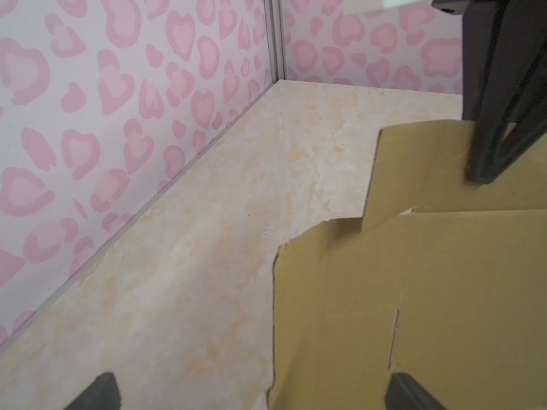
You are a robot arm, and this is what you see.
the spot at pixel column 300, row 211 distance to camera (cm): 46.3
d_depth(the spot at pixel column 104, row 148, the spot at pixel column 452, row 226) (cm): 26.6
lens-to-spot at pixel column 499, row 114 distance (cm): 15.2
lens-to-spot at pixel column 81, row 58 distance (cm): 39.8
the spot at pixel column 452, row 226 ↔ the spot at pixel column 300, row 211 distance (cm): 28.5
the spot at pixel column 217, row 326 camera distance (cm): 34.7
